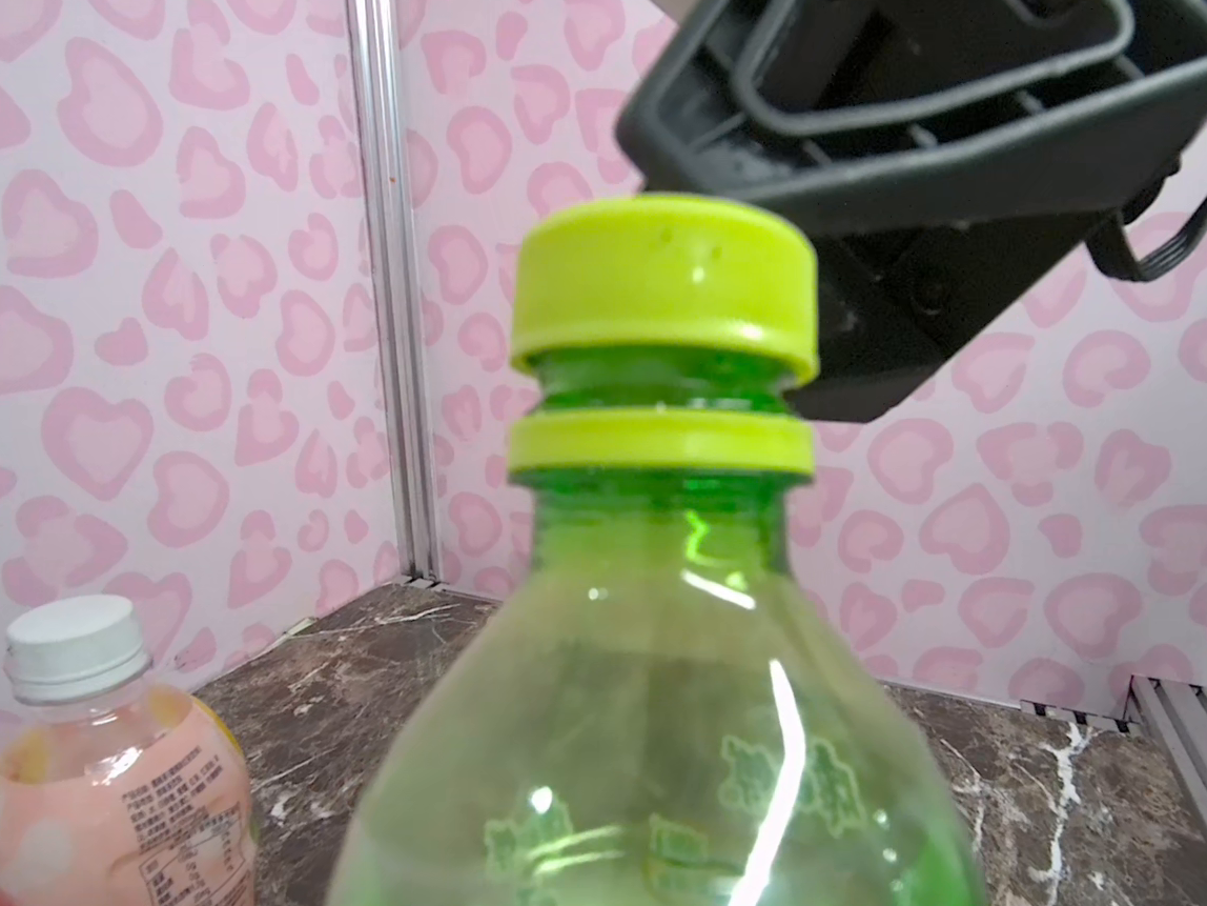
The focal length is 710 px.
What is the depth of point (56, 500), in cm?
49.1
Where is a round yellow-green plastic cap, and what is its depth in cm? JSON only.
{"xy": [693, 273], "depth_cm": 5.9}
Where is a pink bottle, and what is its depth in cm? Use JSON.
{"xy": [110, 829], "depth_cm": 19.8}
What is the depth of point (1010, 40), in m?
0.096
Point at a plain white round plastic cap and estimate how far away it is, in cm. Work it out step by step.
Location: (76, 641)
Edges: (59, 601), (87, 697)
Apparent size = √((87 − 59)² + (697 − 601)²) = 100 px
True size ≈ 3.0 cm
Distance = focal length × true size ÷ apparent size = 710 × 3.0 ÷ 100 = 21.3 cm
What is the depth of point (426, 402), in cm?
78.9
